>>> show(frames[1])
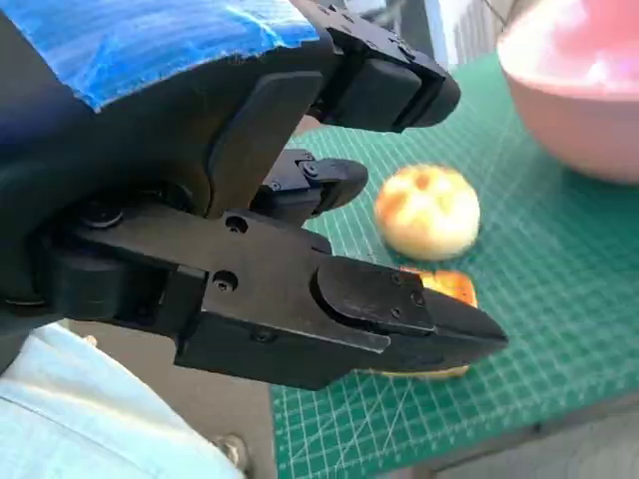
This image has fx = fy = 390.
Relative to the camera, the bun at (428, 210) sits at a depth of 28 cm.
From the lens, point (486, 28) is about 175 cm away.
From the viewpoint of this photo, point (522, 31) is 30 cm away.
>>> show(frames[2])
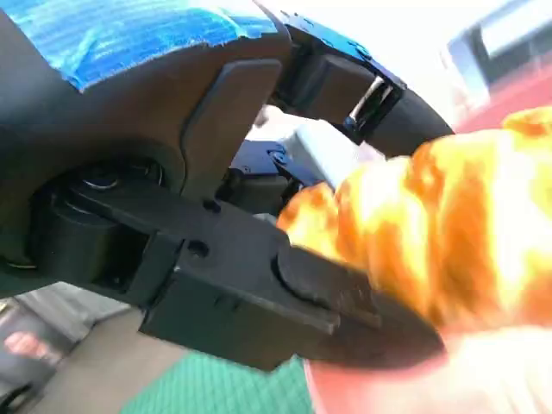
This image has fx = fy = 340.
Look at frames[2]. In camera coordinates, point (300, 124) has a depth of 127 cm.
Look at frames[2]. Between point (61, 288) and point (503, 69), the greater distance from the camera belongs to point (61, 288).
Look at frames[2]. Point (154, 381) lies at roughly 37 cm from the camera.
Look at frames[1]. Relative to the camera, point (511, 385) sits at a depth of 21 cm.
